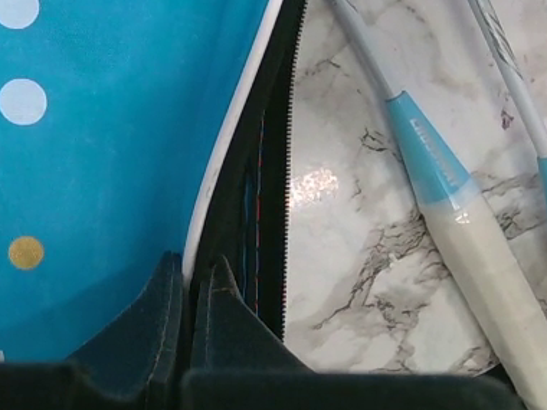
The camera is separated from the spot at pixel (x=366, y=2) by 22.6 cm.
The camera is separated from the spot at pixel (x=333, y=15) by 22.1 cm.
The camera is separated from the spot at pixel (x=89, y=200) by 13.9 cm.
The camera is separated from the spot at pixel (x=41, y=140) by 13.6 cm.
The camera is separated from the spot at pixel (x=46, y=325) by 13.9 cm.
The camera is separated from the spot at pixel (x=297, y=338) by 23.2 cm.
